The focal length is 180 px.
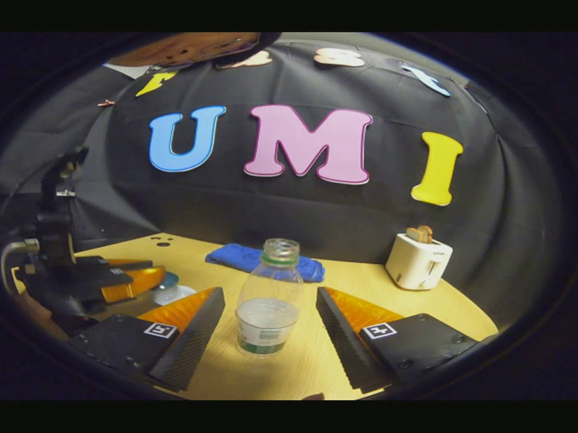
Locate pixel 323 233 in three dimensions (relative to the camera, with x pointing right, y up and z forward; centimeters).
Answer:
(11.6, -6.4, 61.0)

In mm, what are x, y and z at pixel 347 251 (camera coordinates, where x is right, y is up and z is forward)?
(213, -138, 620)

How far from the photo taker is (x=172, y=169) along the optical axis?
574mm

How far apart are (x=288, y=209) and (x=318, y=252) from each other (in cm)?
20.4

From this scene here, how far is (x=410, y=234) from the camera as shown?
0.50 m

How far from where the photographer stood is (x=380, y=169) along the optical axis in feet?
1.69

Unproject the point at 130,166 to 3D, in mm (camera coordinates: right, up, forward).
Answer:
(-629, 259, 485)

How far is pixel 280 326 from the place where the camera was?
6.01 inches

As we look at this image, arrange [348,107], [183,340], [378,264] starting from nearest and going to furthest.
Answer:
[183,340], [348,107], [378,264]

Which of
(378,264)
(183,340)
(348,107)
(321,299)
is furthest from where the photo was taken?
(378,264)

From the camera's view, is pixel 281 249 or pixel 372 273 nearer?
pixel 281 249

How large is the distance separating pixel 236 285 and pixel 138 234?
1.803 feet

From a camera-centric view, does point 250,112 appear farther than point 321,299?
Yes

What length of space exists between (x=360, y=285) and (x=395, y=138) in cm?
54.9

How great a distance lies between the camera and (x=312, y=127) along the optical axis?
503 mm

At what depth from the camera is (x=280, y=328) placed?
0.15 meters

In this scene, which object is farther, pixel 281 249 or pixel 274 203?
pixel 274 203

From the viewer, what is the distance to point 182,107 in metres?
0.49

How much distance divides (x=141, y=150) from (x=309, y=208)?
71.3 cm

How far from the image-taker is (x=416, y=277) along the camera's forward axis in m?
0.40

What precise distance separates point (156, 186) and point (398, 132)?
0.93 m

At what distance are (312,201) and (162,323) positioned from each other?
1.788 ft

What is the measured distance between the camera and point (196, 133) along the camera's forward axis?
1.742 ft
